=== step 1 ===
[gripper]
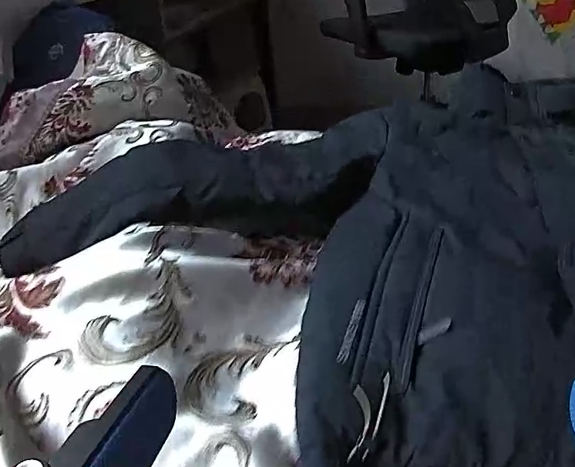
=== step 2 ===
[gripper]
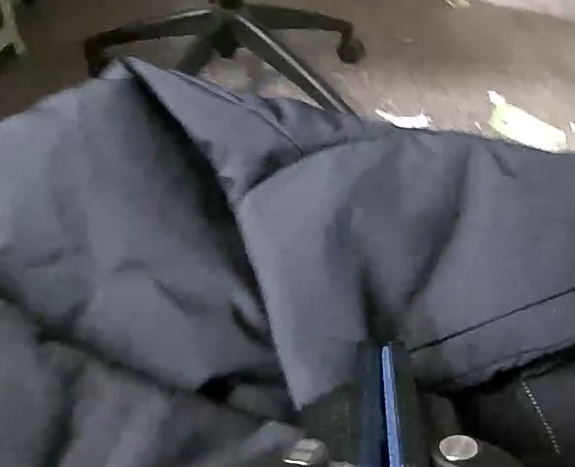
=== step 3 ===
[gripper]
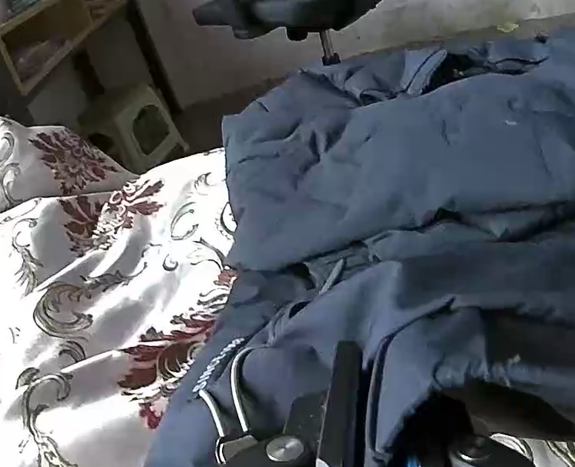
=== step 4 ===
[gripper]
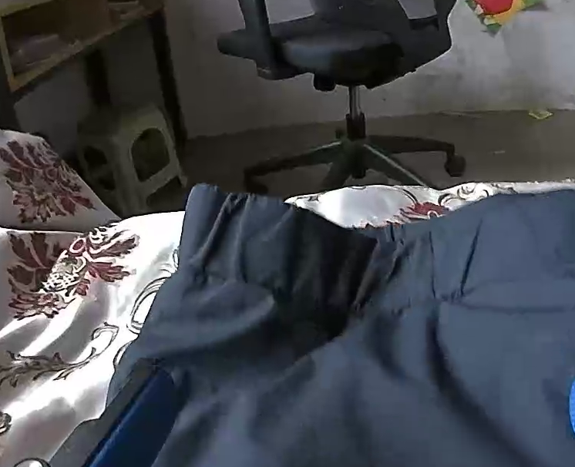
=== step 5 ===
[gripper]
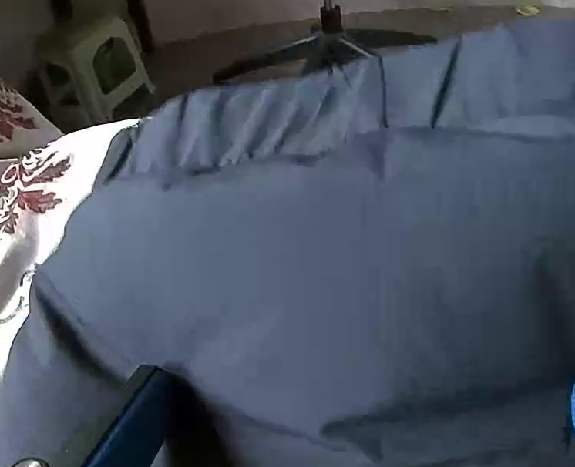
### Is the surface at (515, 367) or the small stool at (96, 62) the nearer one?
The surface at (515, 367).

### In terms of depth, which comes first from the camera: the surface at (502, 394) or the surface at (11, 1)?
The surface at (502, 394).

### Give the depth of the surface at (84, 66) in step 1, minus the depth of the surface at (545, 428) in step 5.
0.726 m.

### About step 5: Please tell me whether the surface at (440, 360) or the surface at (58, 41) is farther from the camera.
The surface at (58, 41).

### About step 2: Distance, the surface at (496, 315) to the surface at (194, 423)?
0.092 m.

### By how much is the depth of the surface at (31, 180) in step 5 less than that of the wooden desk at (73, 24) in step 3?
0.762 m.

